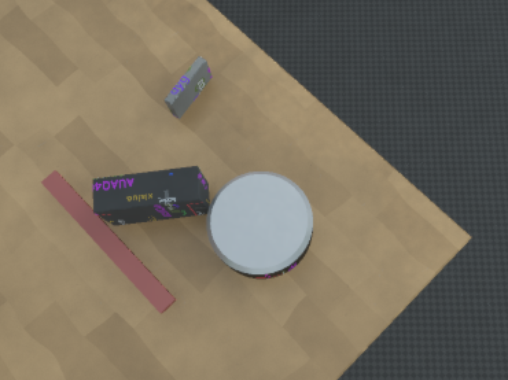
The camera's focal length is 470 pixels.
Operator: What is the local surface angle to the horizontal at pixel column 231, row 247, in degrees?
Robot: 0
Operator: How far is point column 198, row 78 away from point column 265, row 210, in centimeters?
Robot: 14.3
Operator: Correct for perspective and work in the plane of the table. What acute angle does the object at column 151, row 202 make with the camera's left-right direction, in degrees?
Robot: 6
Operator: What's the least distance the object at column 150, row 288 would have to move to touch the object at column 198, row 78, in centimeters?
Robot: 10.9
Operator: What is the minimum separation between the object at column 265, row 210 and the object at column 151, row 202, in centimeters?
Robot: 0.5
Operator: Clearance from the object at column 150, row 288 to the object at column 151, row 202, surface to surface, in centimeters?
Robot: 0.4
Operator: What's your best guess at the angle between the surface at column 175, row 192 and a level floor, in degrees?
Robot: 0
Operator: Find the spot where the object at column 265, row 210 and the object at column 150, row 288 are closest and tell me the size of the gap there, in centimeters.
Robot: 5.0
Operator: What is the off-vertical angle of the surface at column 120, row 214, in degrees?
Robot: 2
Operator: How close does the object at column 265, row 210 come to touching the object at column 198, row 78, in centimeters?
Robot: 8.8
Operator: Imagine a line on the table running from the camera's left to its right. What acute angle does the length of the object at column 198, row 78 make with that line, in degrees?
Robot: 55
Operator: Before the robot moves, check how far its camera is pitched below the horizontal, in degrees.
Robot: 70
